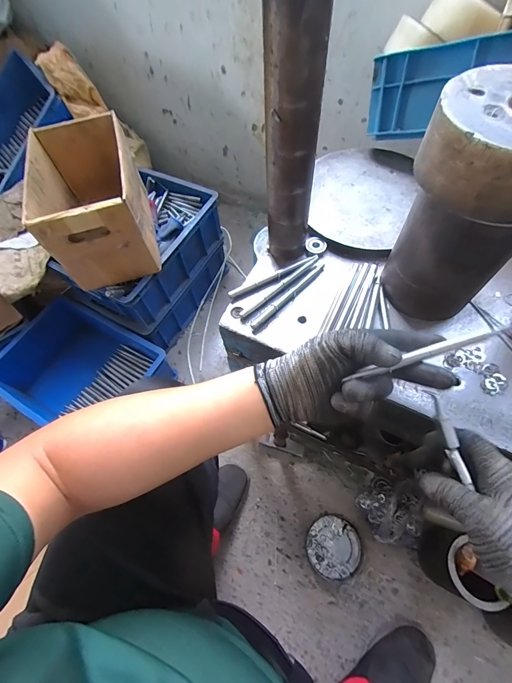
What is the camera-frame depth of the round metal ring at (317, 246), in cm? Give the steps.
Opposite edges: (304, 246), (327, 246)
True span parallel to the image plane ≈ 3.8 cm
Apparent span = 327 − 304 = 23 px
Focal length ≈ 320 px
Distance from the camera = focal length × true span ÷ apparent span = 320 × 3.8 ÷ 23 = 52.9 cm
